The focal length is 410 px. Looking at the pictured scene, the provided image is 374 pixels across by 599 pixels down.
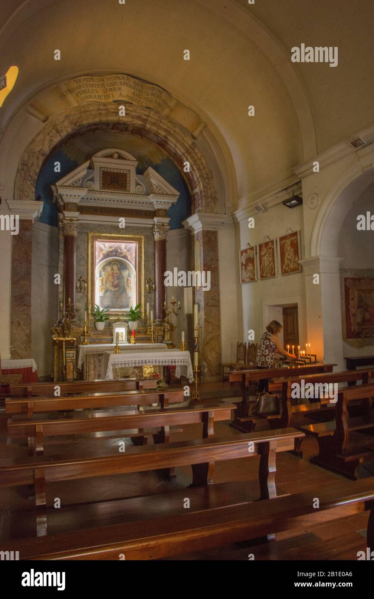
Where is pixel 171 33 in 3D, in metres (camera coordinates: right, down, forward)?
(-0.35, -5.90, 9.00)

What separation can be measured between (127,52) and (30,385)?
27.3 ft

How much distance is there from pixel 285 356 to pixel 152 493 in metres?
3.87

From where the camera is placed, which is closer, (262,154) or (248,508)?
(248,508)

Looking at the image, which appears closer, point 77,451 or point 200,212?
point 77,451

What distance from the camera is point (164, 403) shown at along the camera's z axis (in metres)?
4.47

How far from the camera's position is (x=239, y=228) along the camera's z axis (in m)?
11.5

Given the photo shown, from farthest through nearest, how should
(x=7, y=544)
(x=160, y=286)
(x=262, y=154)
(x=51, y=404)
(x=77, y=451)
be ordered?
(x=160, y=286) → (x=262, y=154) → (x=51, y=404) → (x=77, y=451) → (x=7, y=544)

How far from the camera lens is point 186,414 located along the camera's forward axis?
3668 mm

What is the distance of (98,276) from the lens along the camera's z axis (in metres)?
12.0

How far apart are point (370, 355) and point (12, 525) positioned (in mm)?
7693

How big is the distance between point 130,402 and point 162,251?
8452 mm

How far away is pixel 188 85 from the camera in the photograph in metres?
10.3

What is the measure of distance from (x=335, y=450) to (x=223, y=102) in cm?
884

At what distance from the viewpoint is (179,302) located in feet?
42.0

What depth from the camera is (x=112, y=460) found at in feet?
8.20

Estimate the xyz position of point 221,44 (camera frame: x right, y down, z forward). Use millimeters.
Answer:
(761, -5639, 8969)

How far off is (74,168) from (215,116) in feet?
14.3

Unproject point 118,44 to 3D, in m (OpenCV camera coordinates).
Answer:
(-1.57, -5.89, 9.39)

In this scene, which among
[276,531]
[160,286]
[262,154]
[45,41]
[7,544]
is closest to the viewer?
[7,544]

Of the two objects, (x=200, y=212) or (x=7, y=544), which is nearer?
(x=7, y=544)

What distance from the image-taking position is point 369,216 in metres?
8.80

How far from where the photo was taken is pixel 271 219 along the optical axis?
999 cm
